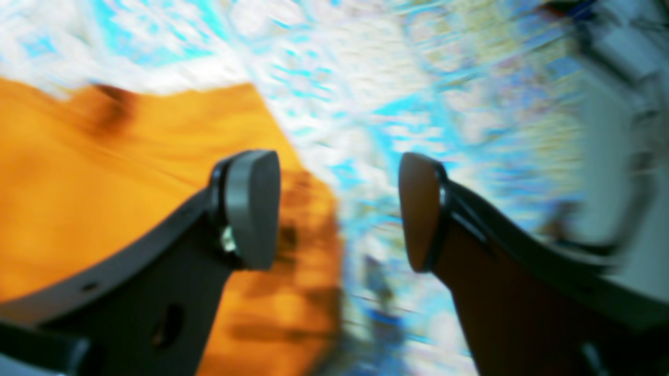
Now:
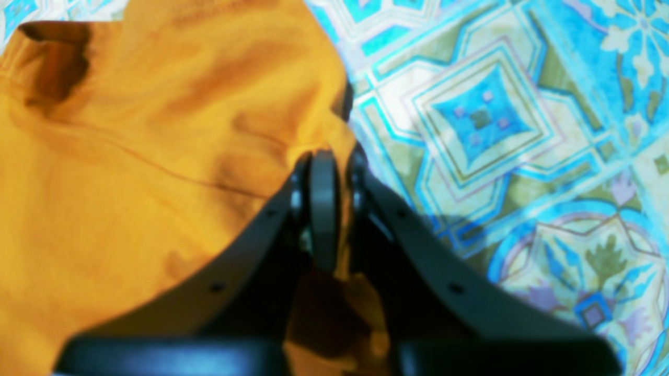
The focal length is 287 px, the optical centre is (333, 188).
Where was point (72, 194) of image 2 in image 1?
[110, 197]
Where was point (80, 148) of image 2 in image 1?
[123, 170]
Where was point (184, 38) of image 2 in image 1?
[201, 120]
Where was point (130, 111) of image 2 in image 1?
[161, 154]
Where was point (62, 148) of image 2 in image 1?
[109, 169]
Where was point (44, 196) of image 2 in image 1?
[87, 197]
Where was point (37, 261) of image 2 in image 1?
[73, 239]
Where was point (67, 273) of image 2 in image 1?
[97, 248]
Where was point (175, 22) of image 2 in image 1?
[196, 110]
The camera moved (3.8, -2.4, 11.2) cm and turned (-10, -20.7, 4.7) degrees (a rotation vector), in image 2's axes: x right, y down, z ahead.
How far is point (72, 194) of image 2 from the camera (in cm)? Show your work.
Match in image 1: (110, 197)
Lens distortion: small
Without the rotation = (110, 197) rotated by (10, 20.7, -4.7) degrees = (243, 160)
Parallax in x = 243 − 72 = 171 px
Pixels from centre = 243 − 333 = -90 px
Depth = (focal length × move right − pixels from centre × move ahead) ÷ parallax = (287 × 3.8 − (-90) × 11.2) ÷ 171 = (1090.6 − (-1008)) ÷ 171 = 2098.6 ÷ 171 = 12.3 cm
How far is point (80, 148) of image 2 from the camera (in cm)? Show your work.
Match in image 1: (123, 170)
Lens distortion: small
Without the rotation = (123, 170) rotated by (10, 20.7, -4.7) degrees = (249, 137)
Parallax in x = 249 − 80 = 169 px
Pixels from centre = 249 − 333 = -84 px
Depth = (focal length × move right − pixels from centre × move ahead) ÷ parallax = (287 × 3.8 − (-84) × 11.2) ÷ 169 = (1090.6 − (-940.8)) ÷ 169 = 2031.4 ÷ 169 = 12.0 cm
